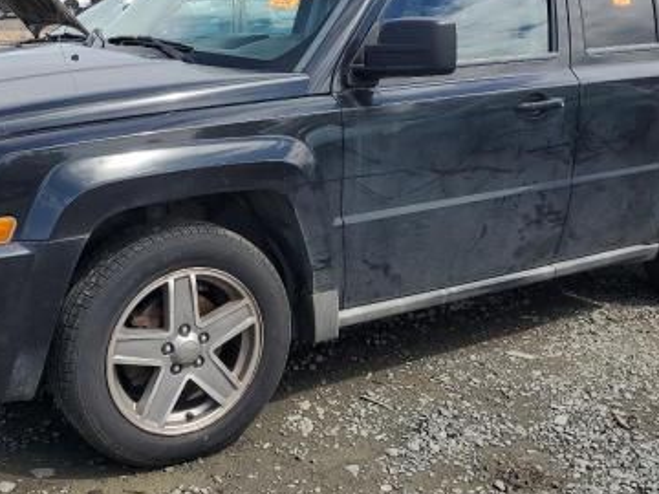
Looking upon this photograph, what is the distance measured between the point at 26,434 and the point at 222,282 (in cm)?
98

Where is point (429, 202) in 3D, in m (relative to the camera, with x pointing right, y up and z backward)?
(0.39, 0.18, -3.95)

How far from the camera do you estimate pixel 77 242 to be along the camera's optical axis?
312 cm

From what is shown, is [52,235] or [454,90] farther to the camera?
[454,90]

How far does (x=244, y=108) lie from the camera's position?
3.46 metres

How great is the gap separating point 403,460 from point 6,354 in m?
1.43

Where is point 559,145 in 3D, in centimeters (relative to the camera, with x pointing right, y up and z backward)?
(99, 44, -434)

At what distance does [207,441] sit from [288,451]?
0.31m

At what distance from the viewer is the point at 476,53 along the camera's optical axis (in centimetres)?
411

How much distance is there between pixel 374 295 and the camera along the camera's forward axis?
12.9ft

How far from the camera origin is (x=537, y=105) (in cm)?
419

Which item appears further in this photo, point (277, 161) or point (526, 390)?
point (526, 390)

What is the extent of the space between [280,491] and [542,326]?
2045 mm

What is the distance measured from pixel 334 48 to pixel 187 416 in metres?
1.43

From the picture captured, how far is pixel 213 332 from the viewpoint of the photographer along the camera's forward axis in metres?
3.48

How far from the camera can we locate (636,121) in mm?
4626

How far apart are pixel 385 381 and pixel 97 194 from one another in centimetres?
167

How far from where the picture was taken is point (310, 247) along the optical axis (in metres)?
3.67

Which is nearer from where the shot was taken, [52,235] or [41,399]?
[52,235]

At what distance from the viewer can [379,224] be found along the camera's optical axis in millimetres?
3832

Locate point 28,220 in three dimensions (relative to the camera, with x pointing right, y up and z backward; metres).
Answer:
(-0.93, 0.08, -3.05)
